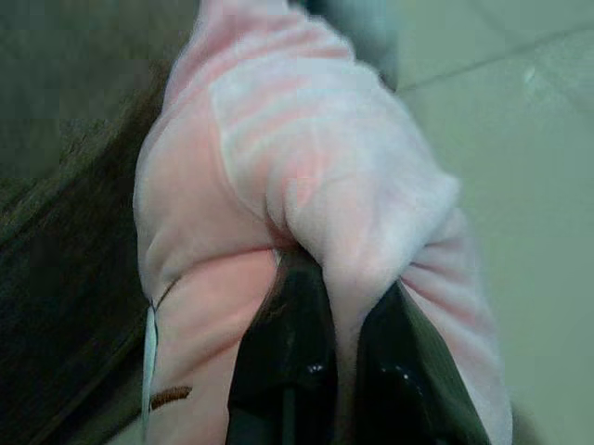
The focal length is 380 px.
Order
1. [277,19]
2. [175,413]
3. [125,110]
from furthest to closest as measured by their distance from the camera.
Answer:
1. [277,19]
2. [125,110]
3. [175,413]

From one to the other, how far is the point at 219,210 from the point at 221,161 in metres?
0.01

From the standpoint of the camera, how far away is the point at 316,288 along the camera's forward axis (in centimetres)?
7.0

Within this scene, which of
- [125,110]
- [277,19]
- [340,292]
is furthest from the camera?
[277,19]

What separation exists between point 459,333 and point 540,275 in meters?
0.45

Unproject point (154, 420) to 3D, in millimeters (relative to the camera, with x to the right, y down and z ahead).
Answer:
(-36, 50, 95)

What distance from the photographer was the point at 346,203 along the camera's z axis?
0.261ft

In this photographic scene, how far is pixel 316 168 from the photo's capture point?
0.09m

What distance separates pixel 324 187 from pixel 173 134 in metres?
0.06

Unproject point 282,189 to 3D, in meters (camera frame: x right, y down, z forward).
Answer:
(-0.004, -0.008, 0.092)

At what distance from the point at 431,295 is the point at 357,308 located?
0.04 meters

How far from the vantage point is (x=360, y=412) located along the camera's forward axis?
0.06m

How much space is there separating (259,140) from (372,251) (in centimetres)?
5.0

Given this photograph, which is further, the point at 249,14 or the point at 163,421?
the point at 249,14

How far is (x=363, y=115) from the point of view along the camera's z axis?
0.386 ft

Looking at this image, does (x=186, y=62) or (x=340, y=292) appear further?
(x=186, y=62)

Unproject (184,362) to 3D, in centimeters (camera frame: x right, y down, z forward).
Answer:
(-2.9, 3.6, 9.7)

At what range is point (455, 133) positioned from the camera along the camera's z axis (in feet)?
1.85

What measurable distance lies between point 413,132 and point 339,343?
95mm

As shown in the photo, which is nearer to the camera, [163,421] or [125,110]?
[163,421]

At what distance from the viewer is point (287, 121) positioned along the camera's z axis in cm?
10.8

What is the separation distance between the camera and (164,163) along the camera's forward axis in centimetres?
11.9

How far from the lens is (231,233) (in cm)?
10.3
